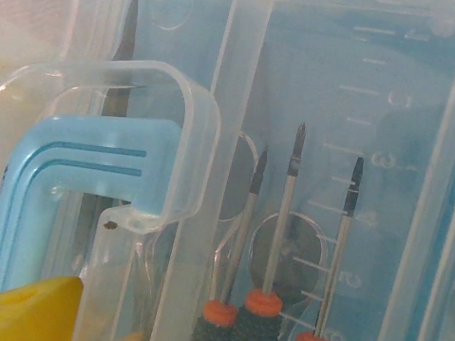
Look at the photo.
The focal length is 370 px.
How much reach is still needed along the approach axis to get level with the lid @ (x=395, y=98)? ~0.102 metres
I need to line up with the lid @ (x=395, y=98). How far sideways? right by 0.059 metres
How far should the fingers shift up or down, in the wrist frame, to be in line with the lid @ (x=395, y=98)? up by 0.019 metres
